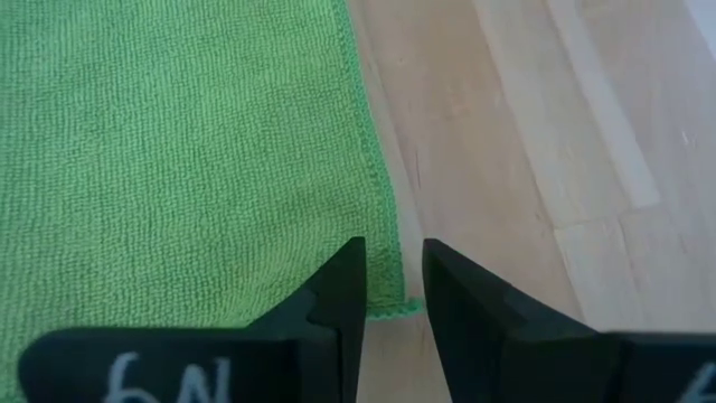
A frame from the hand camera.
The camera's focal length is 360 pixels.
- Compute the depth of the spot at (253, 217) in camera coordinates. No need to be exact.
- About 5 inches
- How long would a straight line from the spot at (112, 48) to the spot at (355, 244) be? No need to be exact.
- About 5 inches
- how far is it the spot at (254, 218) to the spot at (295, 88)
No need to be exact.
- About 2 inches
